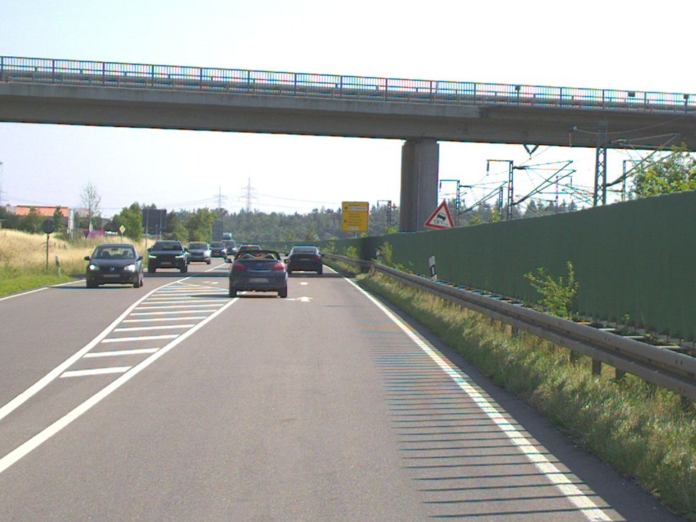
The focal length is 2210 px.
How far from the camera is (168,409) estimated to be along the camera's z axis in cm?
2067

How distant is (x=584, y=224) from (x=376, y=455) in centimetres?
1098

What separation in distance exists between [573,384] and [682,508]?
9613mm

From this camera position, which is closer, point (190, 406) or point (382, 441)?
point (382, 441)

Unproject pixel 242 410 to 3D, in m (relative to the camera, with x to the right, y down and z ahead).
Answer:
(-0.99, 1.39, 20.76)

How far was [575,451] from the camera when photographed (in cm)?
1680

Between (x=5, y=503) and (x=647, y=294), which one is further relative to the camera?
(x=647, y=294)

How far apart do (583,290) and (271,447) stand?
995cm

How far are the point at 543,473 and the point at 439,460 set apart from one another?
3.47 ft

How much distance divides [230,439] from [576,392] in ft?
18.7

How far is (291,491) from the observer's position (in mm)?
13922

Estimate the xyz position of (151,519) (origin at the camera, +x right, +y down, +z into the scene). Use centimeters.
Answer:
(-111, 145, 1249)

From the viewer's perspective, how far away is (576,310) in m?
25.5

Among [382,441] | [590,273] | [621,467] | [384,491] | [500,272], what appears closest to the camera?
[384,491]

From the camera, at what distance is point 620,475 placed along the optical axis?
15127mm

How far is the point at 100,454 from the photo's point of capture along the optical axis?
641 inches

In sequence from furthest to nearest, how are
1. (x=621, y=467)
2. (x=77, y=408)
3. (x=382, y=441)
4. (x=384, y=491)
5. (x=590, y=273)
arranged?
(x=590, y=273), (x=77, y=408), (x=382, y=441), (x=621, y=467), (x=384, y=491)

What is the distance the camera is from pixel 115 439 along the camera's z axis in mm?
17533

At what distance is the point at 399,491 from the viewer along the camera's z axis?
14.0 m

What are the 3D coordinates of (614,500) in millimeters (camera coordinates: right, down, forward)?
(1643, 1466, 13632)

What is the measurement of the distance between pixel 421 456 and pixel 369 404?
4.88 m

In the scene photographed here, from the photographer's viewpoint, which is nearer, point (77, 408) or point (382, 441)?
point (382, 441)

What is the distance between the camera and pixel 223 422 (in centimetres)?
1918
